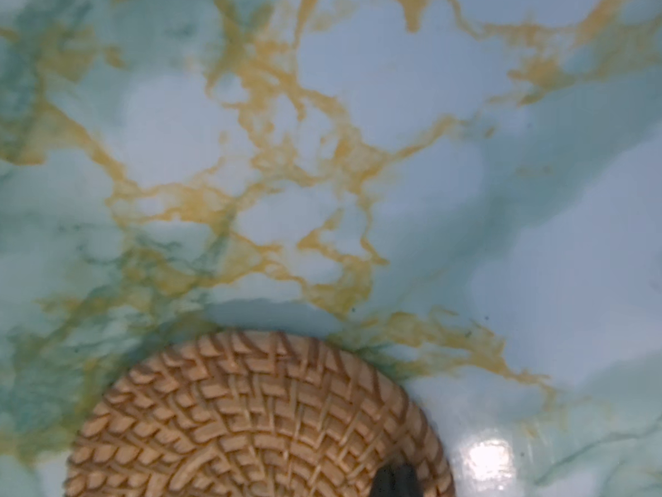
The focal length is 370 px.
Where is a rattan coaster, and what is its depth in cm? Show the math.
Location: (235, 443)
Endpoints: (68, 474), (450, 474)
Apparent size = 450 - 68 = 382 px
Physical size ≈ 9.7 cm
Depth = focal length * physical size / apparent size = 370 * 9.7 / 382 = 9.4 cm
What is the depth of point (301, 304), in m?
0.092
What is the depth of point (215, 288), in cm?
9.2
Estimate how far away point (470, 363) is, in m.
0.094
